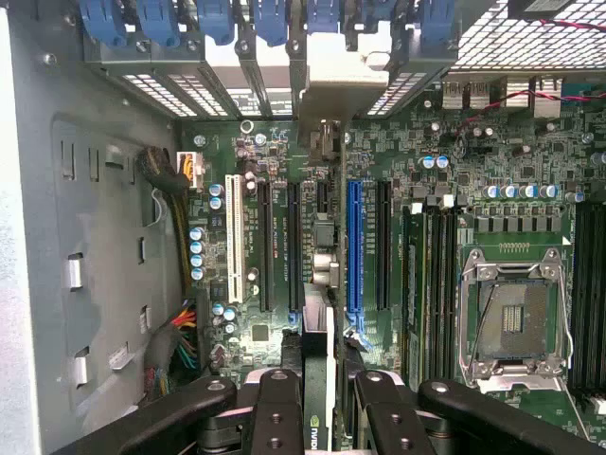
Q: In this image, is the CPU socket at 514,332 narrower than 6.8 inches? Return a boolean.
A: True
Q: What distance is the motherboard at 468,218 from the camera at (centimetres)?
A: 27.5
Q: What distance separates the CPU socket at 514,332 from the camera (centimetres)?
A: 28.0
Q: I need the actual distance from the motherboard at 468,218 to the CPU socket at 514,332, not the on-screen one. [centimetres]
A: 9.4
